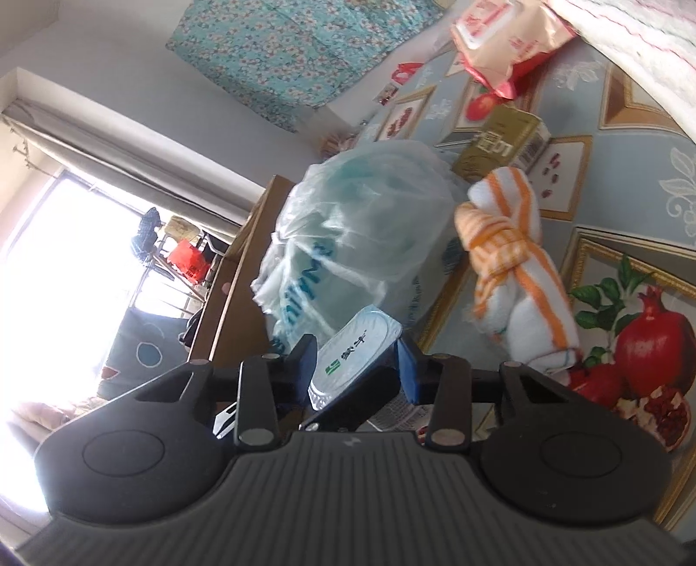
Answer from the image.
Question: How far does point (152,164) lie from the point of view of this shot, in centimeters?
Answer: about 153.9 centimeters

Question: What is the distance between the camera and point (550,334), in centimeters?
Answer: about 12.8 centimeters

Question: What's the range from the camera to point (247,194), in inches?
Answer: about 68.1 inches

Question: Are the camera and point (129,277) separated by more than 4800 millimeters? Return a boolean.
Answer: false

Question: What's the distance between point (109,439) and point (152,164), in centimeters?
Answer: about 195.1 centimeters

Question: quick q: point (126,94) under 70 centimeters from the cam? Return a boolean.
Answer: false

